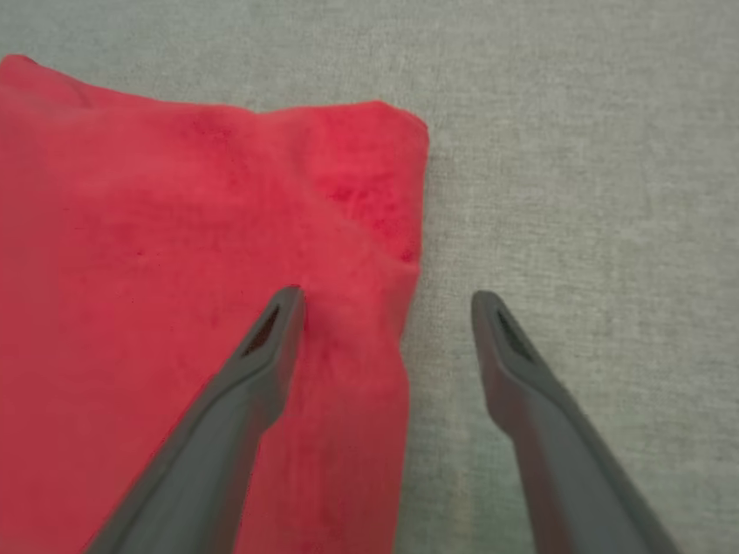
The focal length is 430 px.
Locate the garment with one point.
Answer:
(97, 299)

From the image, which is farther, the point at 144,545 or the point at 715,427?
the point at 715,427

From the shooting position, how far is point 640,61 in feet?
0.510

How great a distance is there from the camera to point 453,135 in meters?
0.155

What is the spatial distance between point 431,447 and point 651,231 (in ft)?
0.315

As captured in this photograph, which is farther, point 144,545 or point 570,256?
point 570,256

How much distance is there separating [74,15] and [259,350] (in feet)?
0.844

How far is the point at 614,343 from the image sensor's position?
12.1 cm

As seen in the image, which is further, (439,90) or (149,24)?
(149,24)

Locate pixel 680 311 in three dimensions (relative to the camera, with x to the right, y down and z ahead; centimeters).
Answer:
(9.2, 1.0, 12.0)

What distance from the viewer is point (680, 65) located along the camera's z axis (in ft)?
0.500

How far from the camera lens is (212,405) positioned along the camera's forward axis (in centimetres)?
7.3

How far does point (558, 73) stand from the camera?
0.159 meters

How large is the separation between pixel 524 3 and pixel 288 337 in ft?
0.584

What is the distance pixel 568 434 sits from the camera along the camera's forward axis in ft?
0.223

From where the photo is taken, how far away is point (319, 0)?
201mm

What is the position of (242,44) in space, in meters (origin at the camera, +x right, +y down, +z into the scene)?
(-0.058, -0.106, 0.196)

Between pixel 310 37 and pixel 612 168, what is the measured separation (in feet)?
0.457
